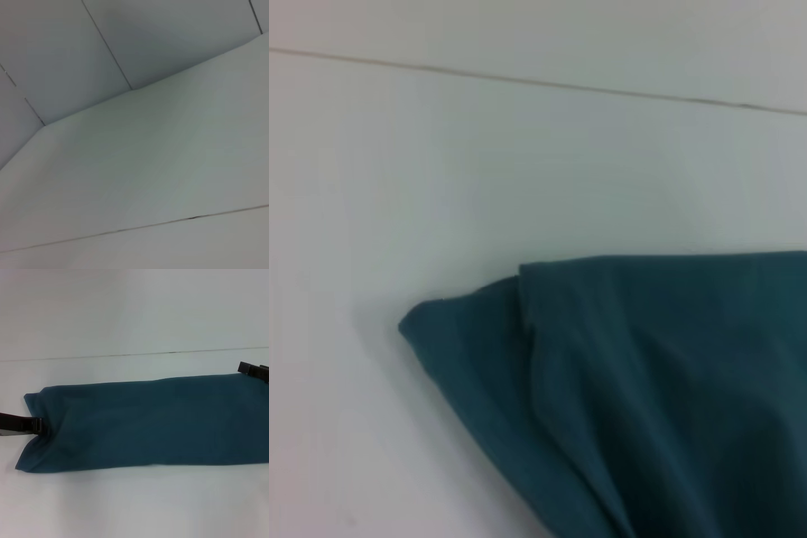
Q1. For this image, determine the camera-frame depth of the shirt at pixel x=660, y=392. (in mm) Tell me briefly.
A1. It's 245mm away.

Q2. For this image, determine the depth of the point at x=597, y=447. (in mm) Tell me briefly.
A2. It's 222mm away.

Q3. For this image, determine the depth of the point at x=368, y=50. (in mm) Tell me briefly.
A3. It's 285mm away.

